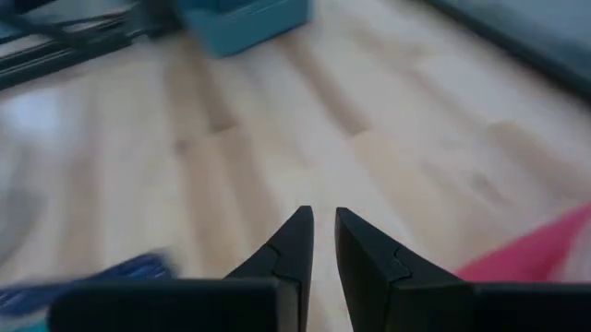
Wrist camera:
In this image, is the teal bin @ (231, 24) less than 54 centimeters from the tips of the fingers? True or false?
true
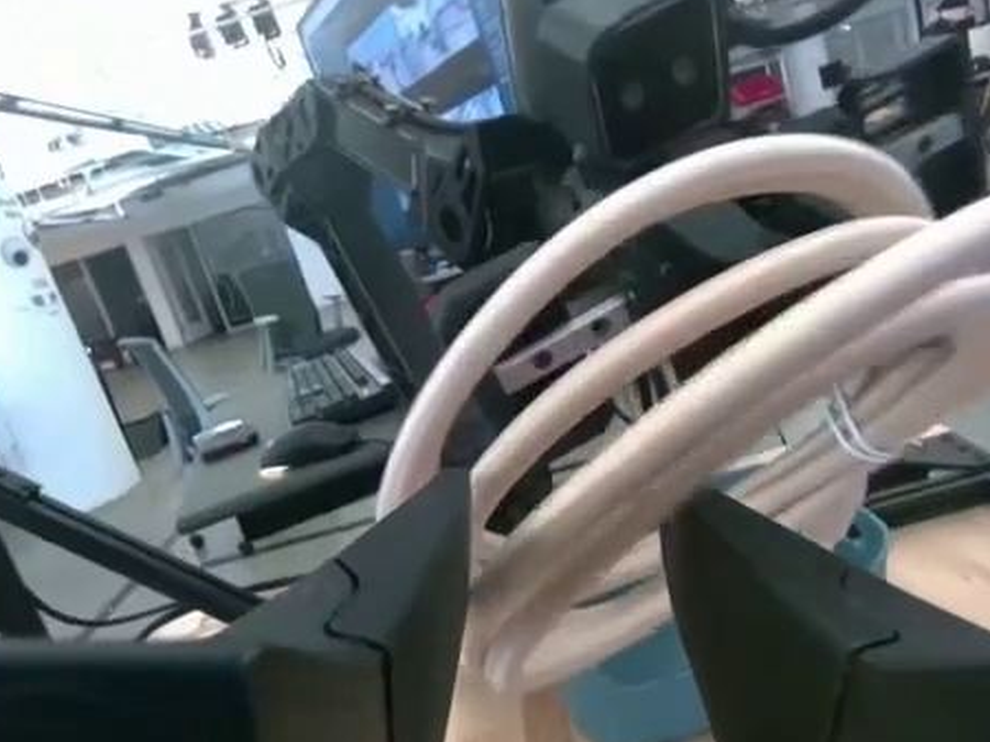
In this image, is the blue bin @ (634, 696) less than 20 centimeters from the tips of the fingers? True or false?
false
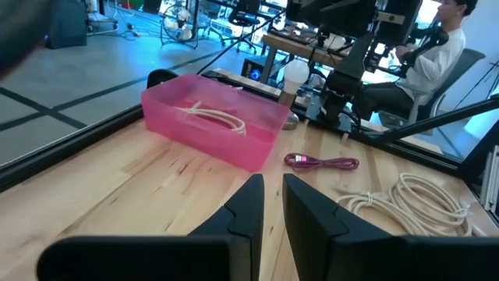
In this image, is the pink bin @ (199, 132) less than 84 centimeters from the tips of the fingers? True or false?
true
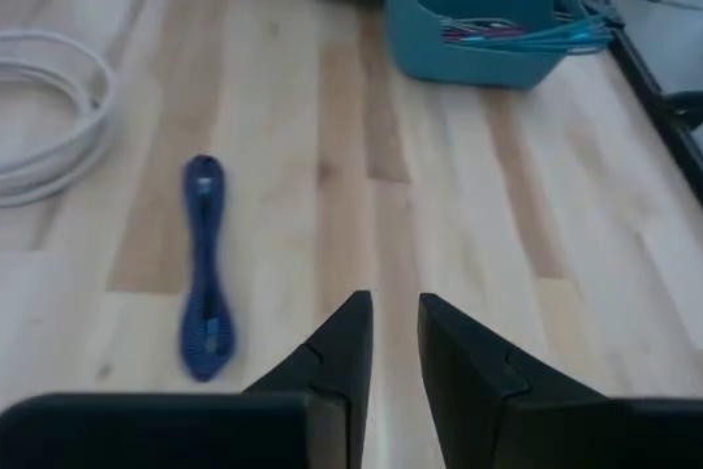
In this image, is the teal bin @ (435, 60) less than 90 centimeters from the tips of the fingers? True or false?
true
